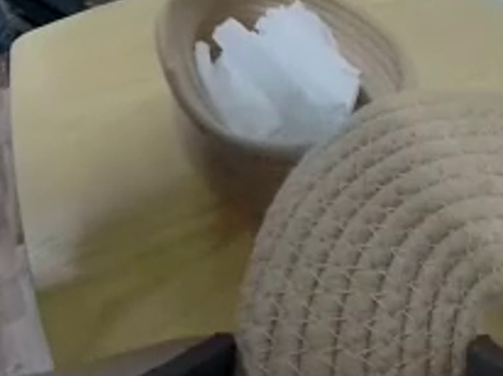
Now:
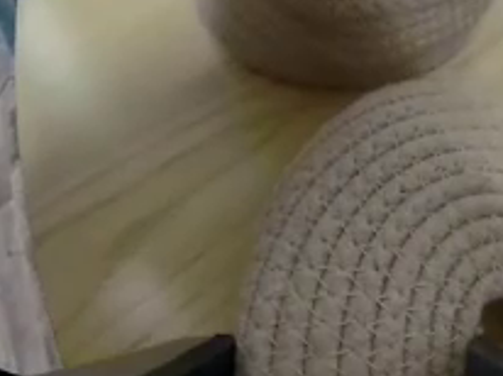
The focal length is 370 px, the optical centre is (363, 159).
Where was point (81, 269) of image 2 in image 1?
[78, 319]
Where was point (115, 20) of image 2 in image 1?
[104, 99]
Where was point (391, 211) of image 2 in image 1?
moved
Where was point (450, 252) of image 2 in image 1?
moved
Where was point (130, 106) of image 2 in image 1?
[116, 191]
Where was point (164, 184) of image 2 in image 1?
[142, 263]
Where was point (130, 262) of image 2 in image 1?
[115, 318]
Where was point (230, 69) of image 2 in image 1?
[196, 174]
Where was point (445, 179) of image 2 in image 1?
moved
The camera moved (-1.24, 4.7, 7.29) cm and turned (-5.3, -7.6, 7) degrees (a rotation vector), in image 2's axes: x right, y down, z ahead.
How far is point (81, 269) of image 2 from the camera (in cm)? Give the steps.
In image 1: (78, 319)
Lens distortion: too large to triangulate
Depth by eye ≈ 12.8 cm
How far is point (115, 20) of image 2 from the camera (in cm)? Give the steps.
In image 1: (104, 99)
Lens distortion: too large to triangulate
Depth by eye ≈ 23.2 cm
